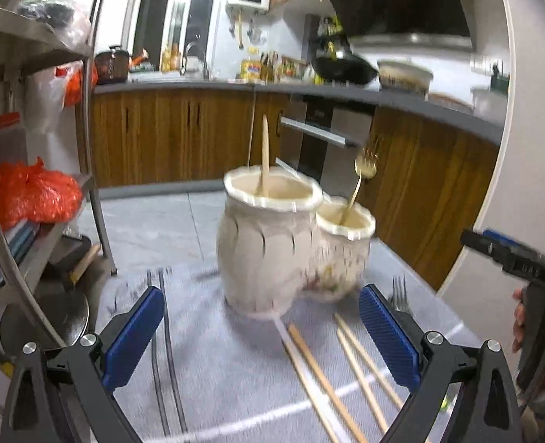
From the lens, the gold fork located at (366, 166) is about 0.289m away.
Between the larger jar located at (265, 251) and the black wok located at (344, 70), the one more in the foreground is the larger jar.
The distance between the lens and the smaller jar located at (344, 255) is 0.233m.
Looking through the camera, pixel (190, 354) is about 0.187m away.
From the viewpoint of this photo, pixel (131, 203) is 1.422m away.
Pixel (108, 177) appears at a camera distance of 1.340m.
The range from the camera to pixel (365, 383) is 0.177m.
